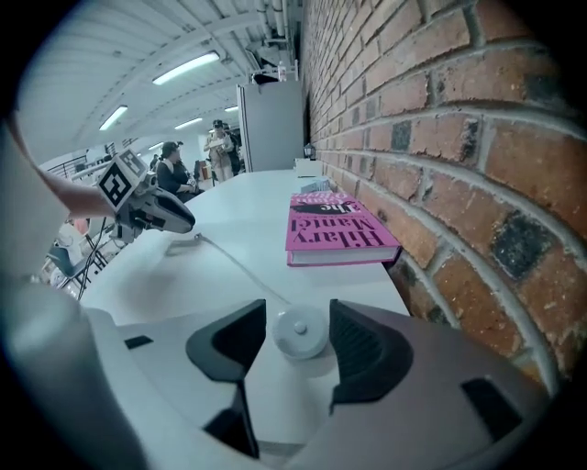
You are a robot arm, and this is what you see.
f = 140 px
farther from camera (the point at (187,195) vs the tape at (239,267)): The point at (187,195)
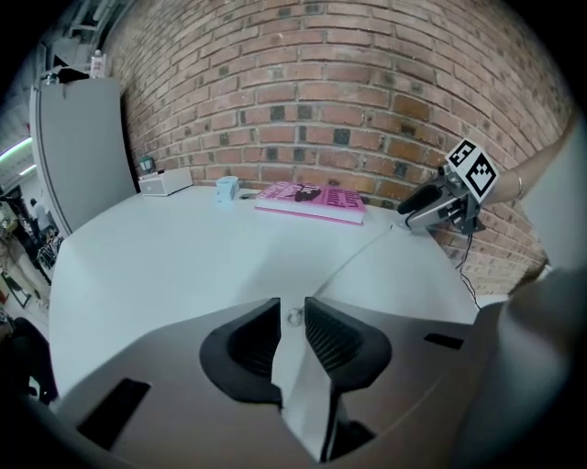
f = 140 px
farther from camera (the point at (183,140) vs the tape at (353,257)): The point at (183,140)
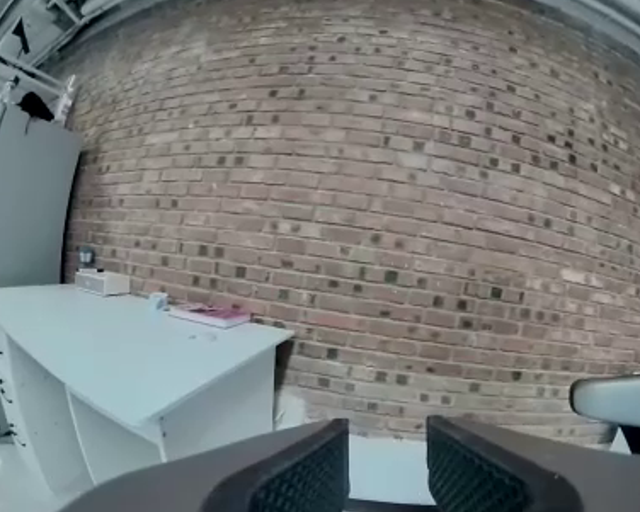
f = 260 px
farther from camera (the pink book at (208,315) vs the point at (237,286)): The point at (237,286)
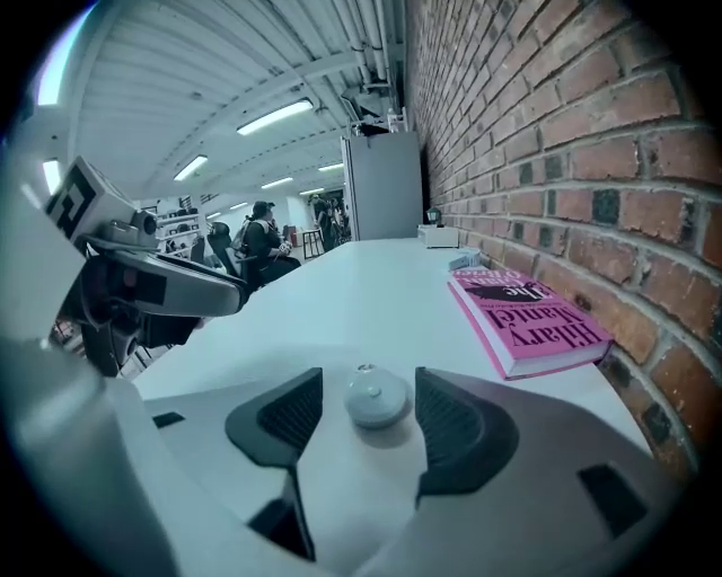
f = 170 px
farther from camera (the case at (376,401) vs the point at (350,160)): The point at (350,160)
